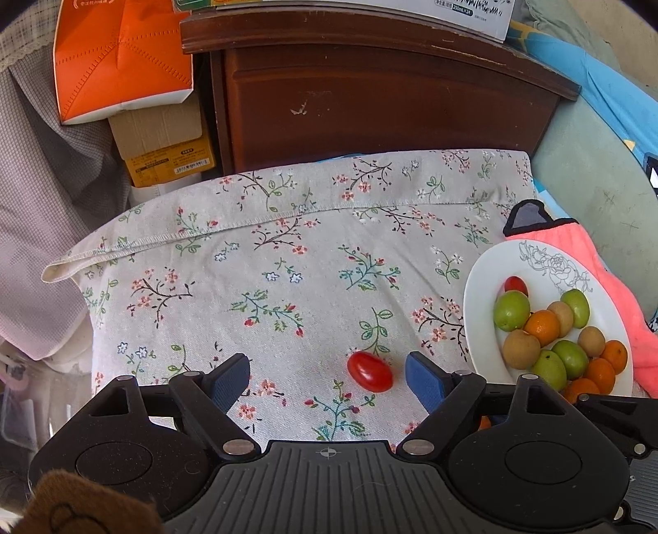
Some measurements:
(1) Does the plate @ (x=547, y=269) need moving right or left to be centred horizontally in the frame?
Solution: Left
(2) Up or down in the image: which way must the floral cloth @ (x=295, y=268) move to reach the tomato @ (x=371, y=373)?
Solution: Down
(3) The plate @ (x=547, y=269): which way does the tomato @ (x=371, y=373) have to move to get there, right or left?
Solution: Right
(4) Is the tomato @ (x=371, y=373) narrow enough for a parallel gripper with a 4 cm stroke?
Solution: Yes
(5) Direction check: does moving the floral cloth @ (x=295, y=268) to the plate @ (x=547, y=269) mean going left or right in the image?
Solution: Right
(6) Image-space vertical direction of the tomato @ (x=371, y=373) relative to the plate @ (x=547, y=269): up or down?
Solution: Down
